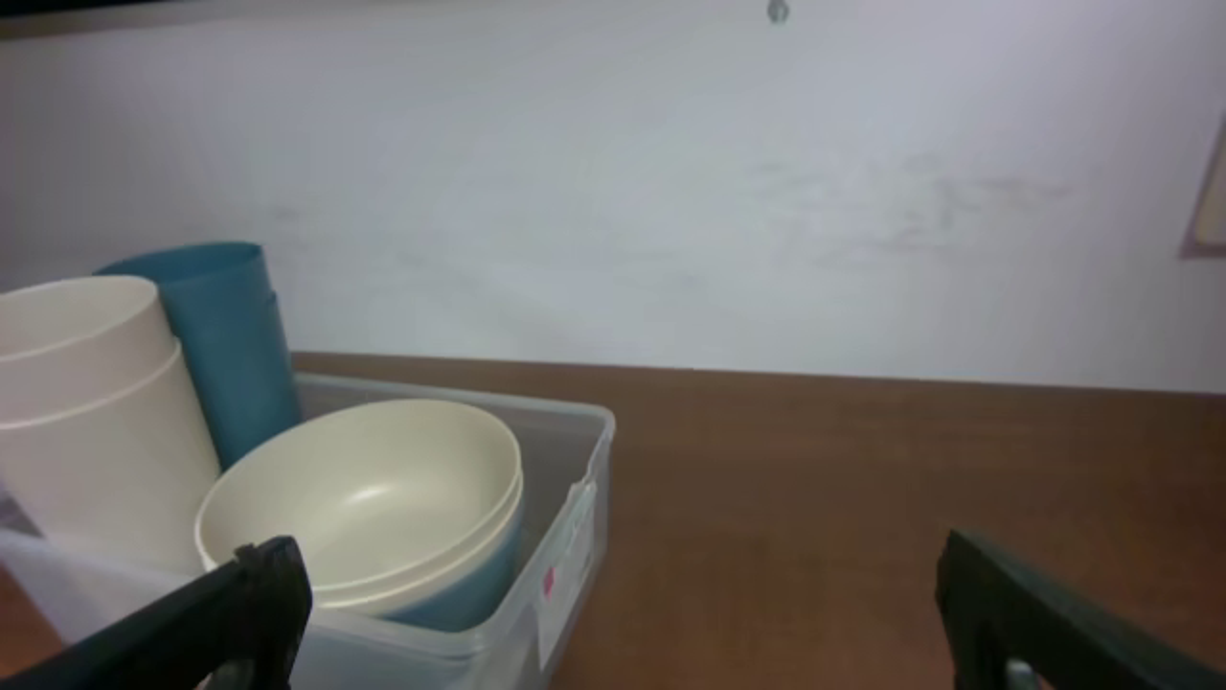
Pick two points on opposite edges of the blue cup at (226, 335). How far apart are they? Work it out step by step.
Real size ≈ 13.8 cm
Opposite edges: (171, 250), (286, 427)
Apparent size = √((286 − 171)² + (427 − 250)²) = 211 px
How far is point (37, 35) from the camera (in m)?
0.688
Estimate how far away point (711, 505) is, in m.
0.455
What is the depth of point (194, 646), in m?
0.070
